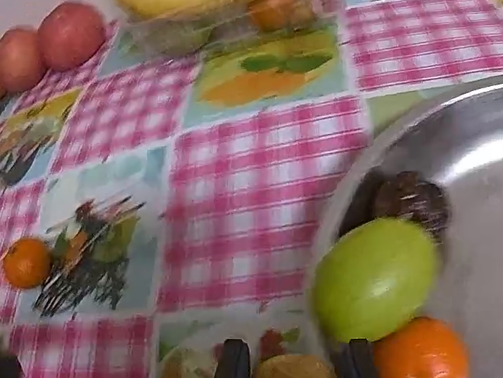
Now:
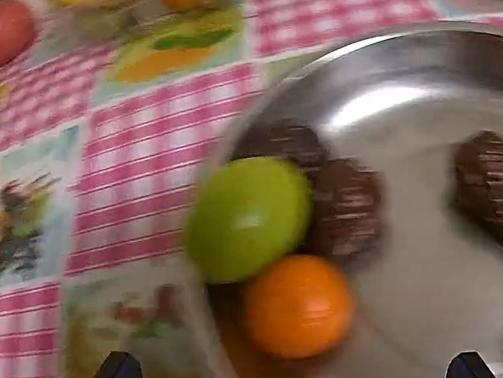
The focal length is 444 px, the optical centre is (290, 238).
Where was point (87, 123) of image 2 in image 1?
[175, 146]
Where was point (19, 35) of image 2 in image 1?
[90, 41]
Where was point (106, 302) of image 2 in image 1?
[206, 343]
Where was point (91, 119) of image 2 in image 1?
[179, 142]
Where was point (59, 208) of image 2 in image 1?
[146, 236]
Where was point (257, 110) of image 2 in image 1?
[375, 156]
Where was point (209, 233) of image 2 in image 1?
[347, 301]
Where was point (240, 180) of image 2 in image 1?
[380, 247]
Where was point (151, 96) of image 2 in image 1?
[247, 123]
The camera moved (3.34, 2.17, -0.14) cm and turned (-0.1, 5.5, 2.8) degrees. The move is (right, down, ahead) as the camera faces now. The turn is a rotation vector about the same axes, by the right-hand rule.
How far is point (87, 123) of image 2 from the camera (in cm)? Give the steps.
In image 1: (175, 146)
Lens distortion: too large to triangulate
Depth by eye ≈ 27.2 cm
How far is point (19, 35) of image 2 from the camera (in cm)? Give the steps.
In image 1: (90, 41)
Lens distortion: too large to triangulate
Depth by eye ≈ 37.0 cm
